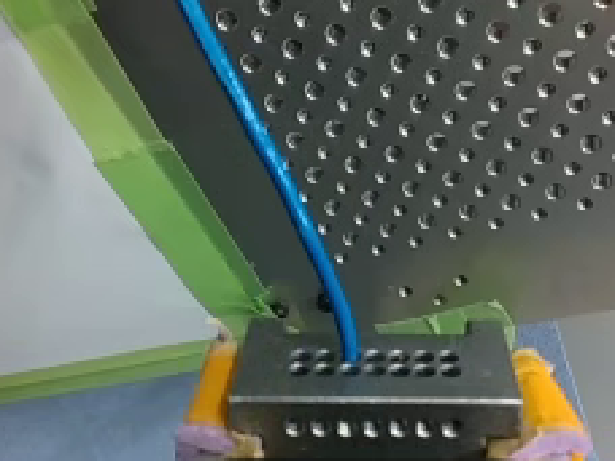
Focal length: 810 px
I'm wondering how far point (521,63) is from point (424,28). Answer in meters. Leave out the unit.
0.04
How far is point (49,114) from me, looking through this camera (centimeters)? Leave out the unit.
39
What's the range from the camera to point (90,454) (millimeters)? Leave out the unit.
637
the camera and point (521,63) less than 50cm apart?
Yep.
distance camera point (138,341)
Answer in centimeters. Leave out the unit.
50
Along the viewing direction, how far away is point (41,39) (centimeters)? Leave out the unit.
36
